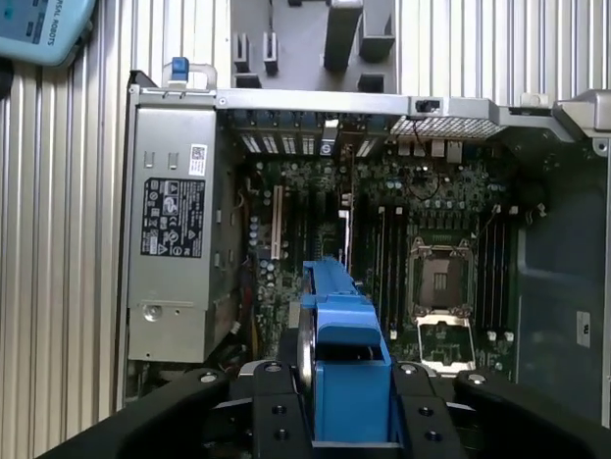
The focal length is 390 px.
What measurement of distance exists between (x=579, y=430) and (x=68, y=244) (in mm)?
542

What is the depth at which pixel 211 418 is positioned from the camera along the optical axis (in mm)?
105

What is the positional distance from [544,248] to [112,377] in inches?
21.01

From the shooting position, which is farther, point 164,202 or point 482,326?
point 482,326

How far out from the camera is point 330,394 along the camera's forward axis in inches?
4.48

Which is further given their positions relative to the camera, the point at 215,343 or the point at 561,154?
the point at 561,154

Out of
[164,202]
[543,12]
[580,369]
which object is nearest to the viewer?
[164,202]

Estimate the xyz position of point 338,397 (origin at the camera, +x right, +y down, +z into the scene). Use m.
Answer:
(0.010, 0.050, 0.113)

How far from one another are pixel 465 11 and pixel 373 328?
1.690 ft

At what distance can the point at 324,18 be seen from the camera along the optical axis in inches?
19.05

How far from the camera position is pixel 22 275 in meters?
0.48

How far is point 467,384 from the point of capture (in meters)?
0.11

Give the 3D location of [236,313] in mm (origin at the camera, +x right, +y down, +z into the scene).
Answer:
(-77, 94, 434)

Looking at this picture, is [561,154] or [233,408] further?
[561,154]

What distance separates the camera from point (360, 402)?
0.11 m

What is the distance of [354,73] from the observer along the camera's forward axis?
485 millimetres

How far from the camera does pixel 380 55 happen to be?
1.567 ft

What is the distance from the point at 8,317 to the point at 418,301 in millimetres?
508

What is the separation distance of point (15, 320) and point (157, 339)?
29.9 centimetres

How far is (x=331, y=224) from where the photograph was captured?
459mm

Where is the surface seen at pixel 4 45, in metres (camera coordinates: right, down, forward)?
(-0.353, -0.216, 0.451)

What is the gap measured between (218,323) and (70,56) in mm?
380

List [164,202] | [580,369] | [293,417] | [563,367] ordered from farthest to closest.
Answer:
[563,367]
[580,369]
[164,202]
[293,417]
